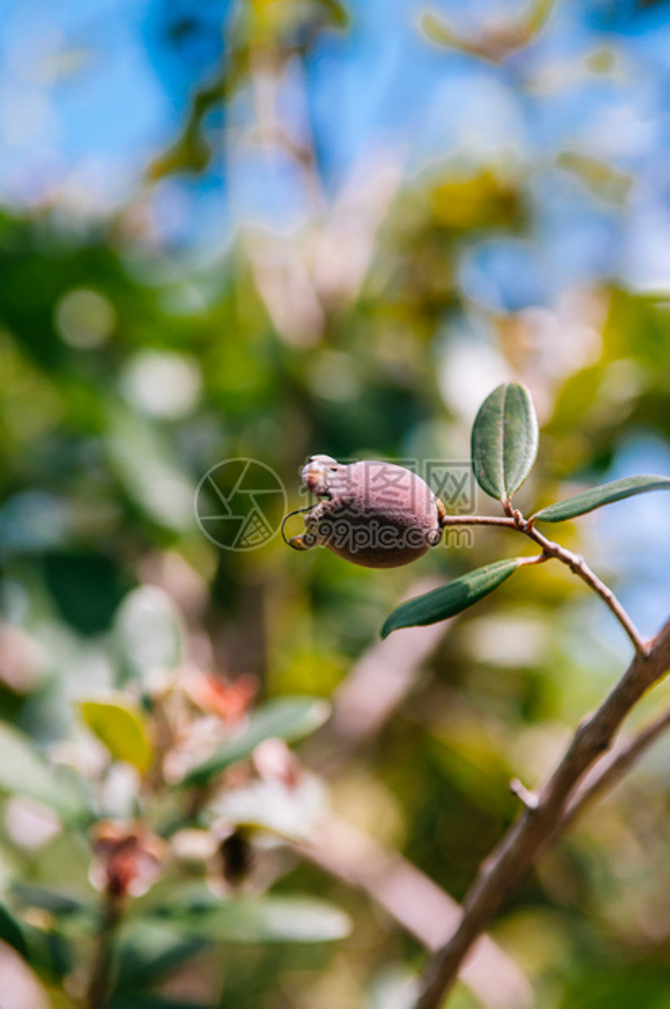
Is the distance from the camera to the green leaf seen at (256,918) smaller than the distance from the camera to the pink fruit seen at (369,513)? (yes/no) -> no
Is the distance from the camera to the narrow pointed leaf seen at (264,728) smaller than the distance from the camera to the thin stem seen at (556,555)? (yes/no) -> no
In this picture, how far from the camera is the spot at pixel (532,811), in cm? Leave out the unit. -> 16.9
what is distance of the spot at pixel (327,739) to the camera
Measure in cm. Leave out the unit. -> 32.0
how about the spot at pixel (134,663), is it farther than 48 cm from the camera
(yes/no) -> no
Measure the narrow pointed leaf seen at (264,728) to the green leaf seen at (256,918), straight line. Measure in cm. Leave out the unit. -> 3.1
